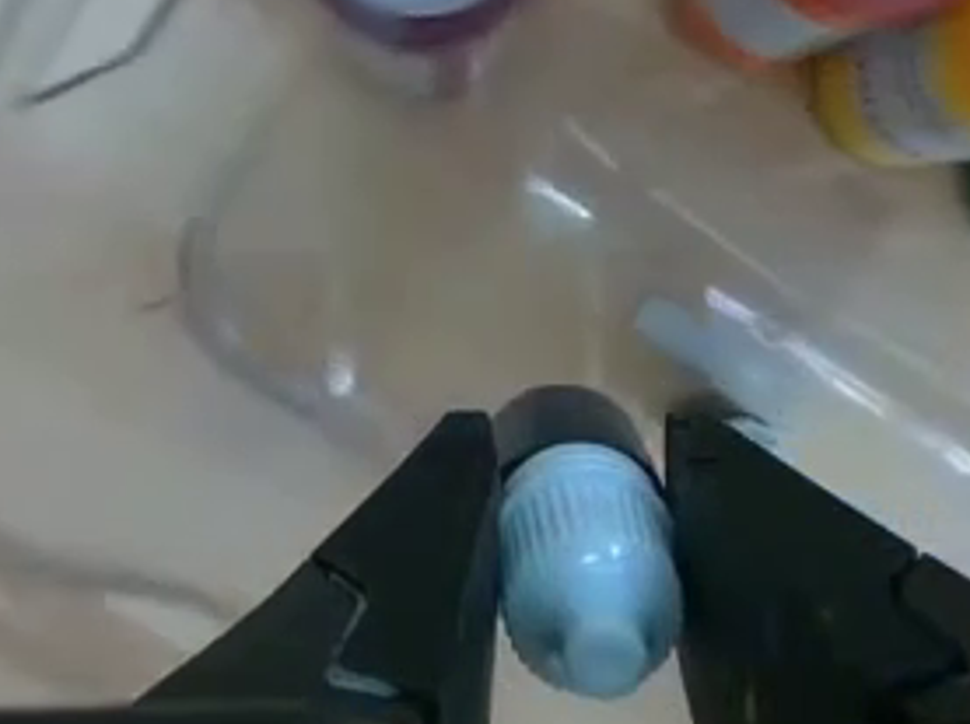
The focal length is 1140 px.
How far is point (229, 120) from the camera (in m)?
0.236
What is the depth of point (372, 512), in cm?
8.2
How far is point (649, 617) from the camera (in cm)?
9.0
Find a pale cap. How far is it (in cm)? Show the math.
Location: (590, 585)
Endpoints: (584, 441), (596, 696)
Size in pixels = √((596 - 584)² + (696 - 441)²) = 255 px
Actual size ≈ 2.2 cm
Depth = focal length × actual size / size in pixels = 1140 × 2.2 / 255 = 9.8 cm
